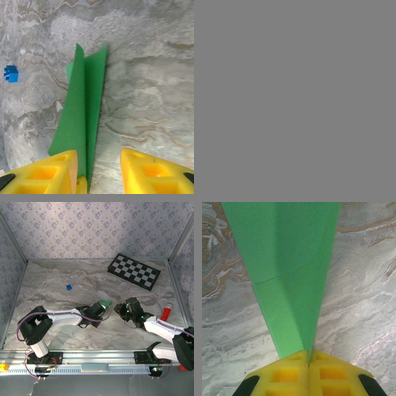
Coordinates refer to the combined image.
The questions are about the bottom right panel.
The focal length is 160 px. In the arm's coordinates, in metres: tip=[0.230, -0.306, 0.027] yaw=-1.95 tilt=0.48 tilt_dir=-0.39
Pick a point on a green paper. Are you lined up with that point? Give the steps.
Green paper: at (287, 262)
Going straight down, the gripper lands at: (307, 353)
Offset right in the picture: about -0.013 m
Offset up in the picture: about 0.059 m
Picture right, in the arm's axes = (cos(yaw), sin(yaw)) = (cos(-1.95), sin(-1.95)) = (-0.370, -0.929)
Picture up, in the arm's axes = (-sin(yaw), cos(yaw)) = (0.929, -0.370)
Move = offset right * picture right + offset up * picture up = -0.013 * (-0.370, -0.929) + 0.059 * (0.929, -0.370) = (0.060, -0.010) m
New position = tip + move = (0.230, -0.306) + (0.060, -0.010) = (0.290, -0.316) m
Distance to move = sqrt(0.060^2 + (-0.010)^2) = 0.061 m
Lined up (within 0.02 m)? 0.061 >= 0.02, so no
